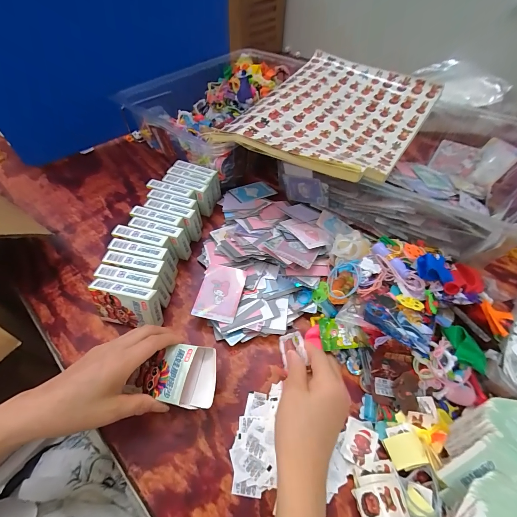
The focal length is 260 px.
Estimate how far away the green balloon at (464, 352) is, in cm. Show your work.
Edges: (448, 326), (484, 374)
Real size ≈ 7.2 cm
Size in the image = √((484 − 448)² + (374 − 326)²) = 60 px
Depth = focal length × real size / size in the image = 260 × 7.2 / 60 = 31.2 cm
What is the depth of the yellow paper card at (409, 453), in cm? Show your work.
Edges: (399, 433), (412, 469)
Real size ≈ 4.2 cm
Size in the image = √((412 − 399)² + (469 − 433)²) = 38 px
Depth = focal length × real size / size in the image = 260 × 4.2 / 38 = 28.7 cm
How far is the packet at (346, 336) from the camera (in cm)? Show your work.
Edges: (319, 334), (364, 334)
Real size ≈ 6.3 cm
Size in the image = 364 − 319 = 45 px
Depth = focal length × real size / size in the image = 260 × 6.3 / 45 = 36.4 cm
